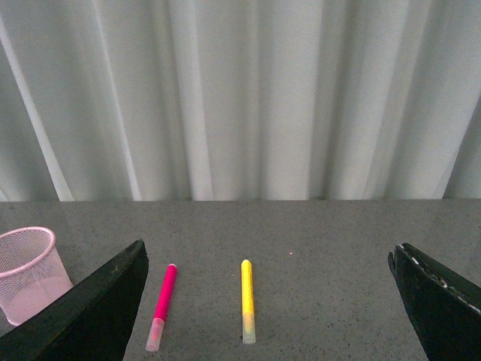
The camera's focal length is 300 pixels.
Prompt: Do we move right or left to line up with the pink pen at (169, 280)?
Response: left

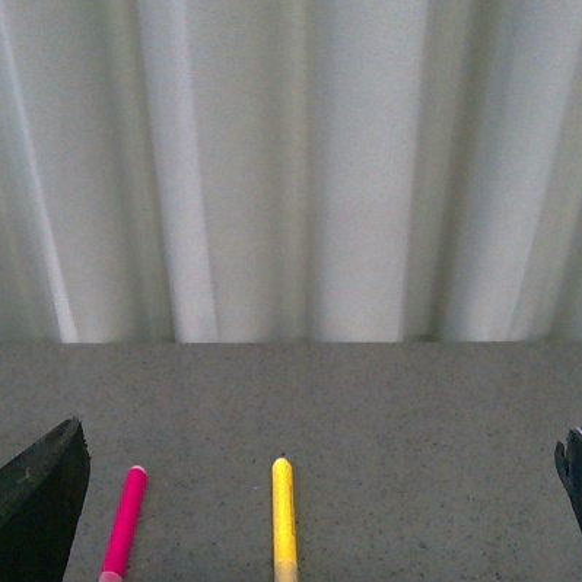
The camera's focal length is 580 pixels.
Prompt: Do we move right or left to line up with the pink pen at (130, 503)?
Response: left

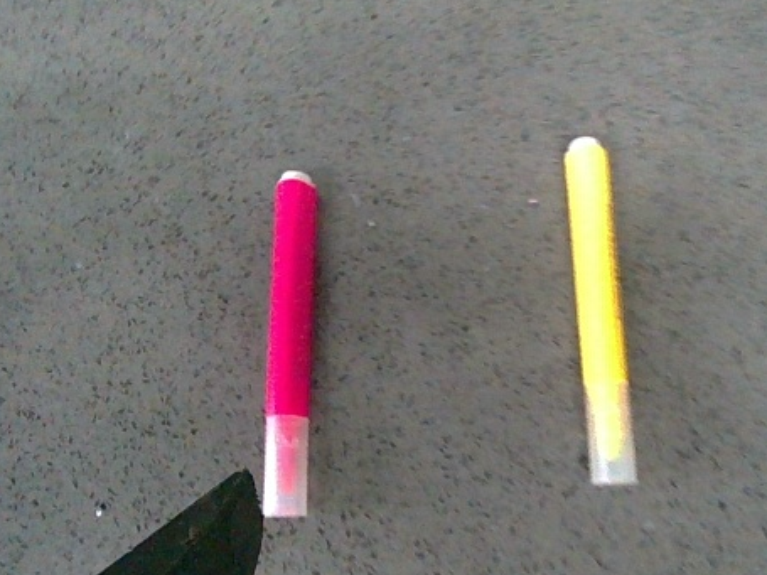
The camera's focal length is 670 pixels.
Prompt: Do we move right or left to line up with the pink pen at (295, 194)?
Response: left

